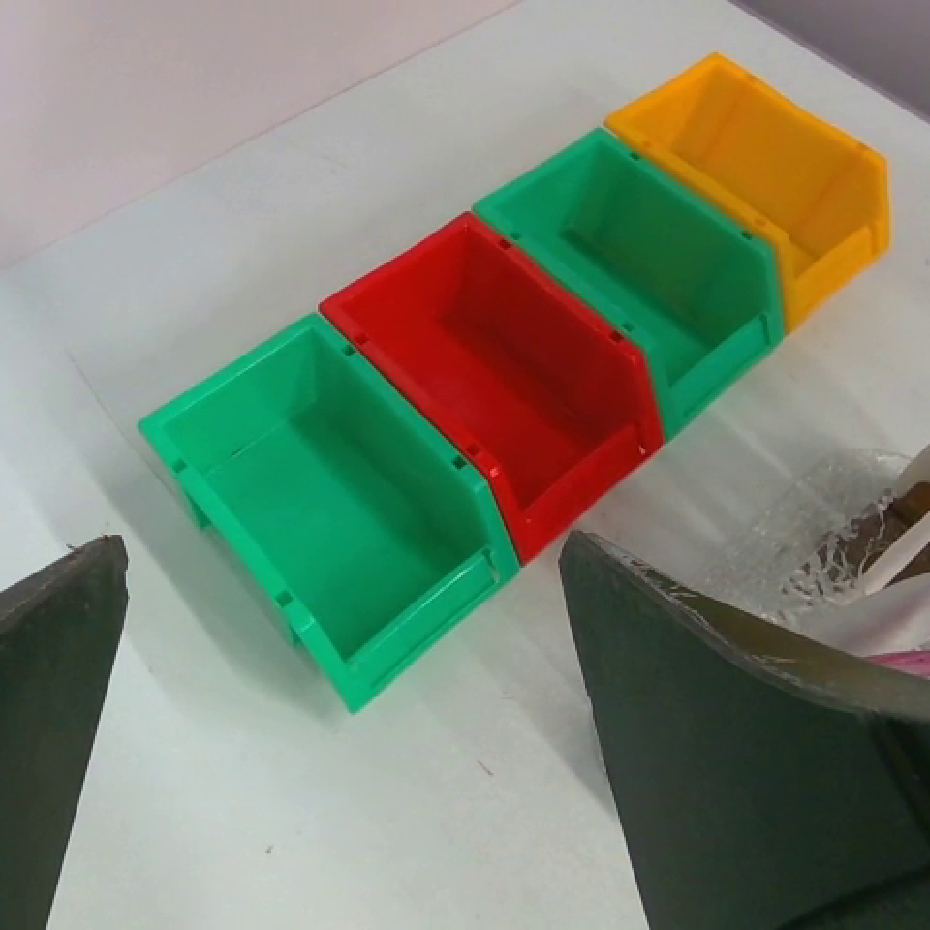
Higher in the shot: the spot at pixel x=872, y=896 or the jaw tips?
the jaw tips
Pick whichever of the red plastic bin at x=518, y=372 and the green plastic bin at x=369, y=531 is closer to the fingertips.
green plastic bin
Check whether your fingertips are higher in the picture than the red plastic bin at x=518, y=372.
no
